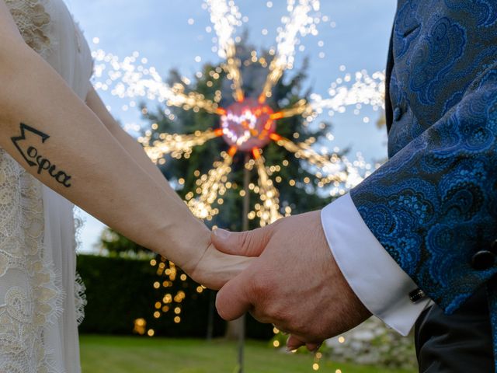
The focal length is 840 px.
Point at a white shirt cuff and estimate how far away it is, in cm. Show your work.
Pixel: (370, 266)
Edges: (328, 204), (411, 327)
Size in pixels = sqrt((411 - 328)**2 + (327 - 204)**2) = 148 px
Real size ~ 10.0 cm
Distance = focal length * real size / size in pixels = 840 * 10.0 / 148 = 56.8 cm
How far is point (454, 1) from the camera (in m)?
0.61
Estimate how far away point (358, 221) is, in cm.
57.4
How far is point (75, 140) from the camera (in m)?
0.60
